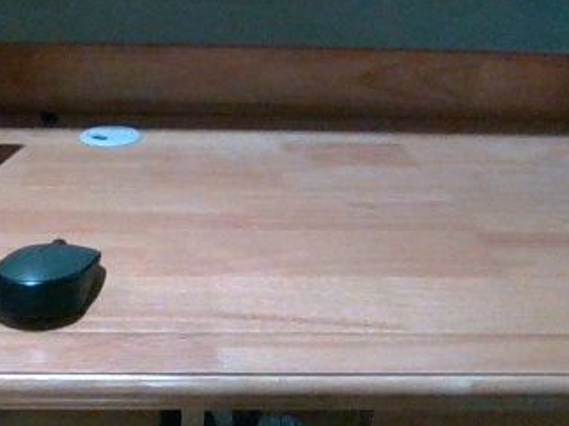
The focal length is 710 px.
Q1. For this image, determine the depth of the mouse at <46, 283>. [mm]
A1. Roughly 399 mm.

Q2. depth of the spot at <169, 355>
[mm]
A2. Somewhere near 390 mm.

Q3. Which lies at a shorter distance from the camera: the spot at <61, 364> or the spot at <360, 190>?
A3. The spot at <61, 364> is in front.

